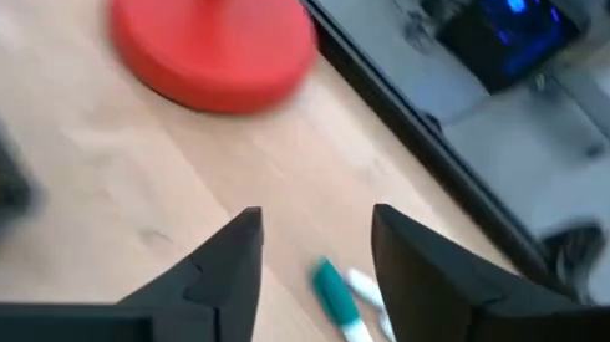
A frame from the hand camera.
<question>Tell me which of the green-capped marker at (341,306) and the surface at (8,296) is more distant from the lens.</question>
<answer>the green-capped marker at (341,306)</answer>
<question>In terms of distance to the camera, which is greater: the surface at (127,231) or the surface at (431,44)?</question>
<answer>the surface at (431,44)</answer>
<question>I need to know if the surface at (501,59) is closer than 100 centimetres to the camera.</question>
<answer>no</answer>
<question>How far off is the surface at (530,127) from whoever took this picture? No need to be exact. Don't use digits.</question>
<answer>two hundred twenty-four centimetres</answer>
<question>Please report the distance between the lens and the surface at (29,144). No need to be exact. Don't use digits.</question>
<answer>nineteen centimetres</answer>
